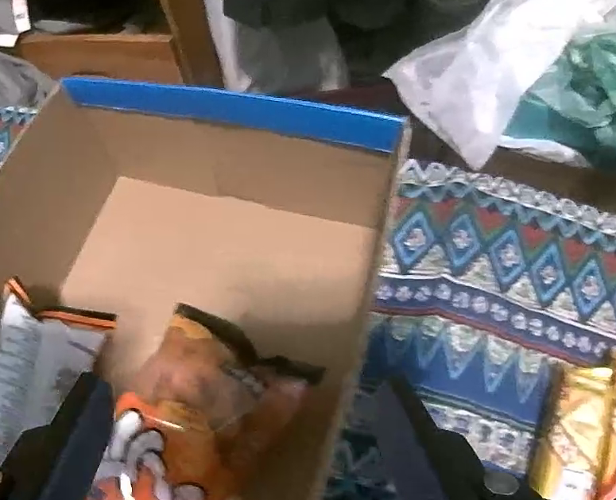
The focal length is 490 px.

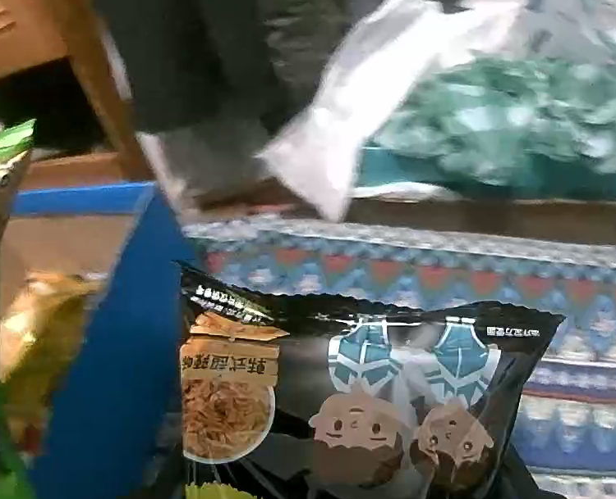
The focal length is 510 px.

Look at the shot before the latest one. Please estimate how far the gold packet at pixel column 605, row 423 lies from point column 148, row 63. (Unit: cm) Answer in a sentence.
The gold packet at pixel column 605, row 423 and point column 148, row 63 sit about 78.2 cm from each other.
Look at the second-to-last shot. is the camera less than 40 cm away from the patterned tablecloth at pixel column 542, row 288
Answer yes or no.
yes
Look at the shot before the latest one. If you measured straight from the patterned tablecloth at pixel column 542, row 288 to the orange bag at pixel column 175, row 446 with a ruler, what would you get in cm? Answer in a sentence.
As the crow flies, the patterned tablecloth at pixel column 542, row 288 to the orange bag at pixel column 175, row 446 is 25.1 cm.
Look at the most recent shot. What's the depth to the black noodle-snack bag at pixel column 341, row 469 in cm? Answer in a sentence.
The black noodle-snack bag at pixel column 341, row 469 has a depth from the camera of 9.2 cm.
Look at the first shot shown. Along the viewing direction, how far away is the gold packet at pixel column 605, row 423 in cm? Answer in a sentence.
The z-distance from the camera to the gold packet at pixel column 605, row 423 is 24.3 cm.
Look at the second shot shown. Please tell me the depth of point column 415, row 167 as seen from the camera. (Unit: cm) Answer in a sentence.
Point column 415, row 167 lies at roughly 46.4 cm from the camera.
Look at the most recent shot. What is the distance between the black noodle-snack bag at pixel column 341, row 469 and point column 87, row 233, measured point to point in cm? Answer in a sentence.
The black noodle-snack bag at pixel column 341, row 469 and point column 87, row 233 are 34.7 cm apart.
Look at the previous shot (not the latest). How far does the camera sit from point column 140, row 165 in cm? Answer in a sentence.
Point column 140, row 165 has a depth from the camera of 35.4 cm.
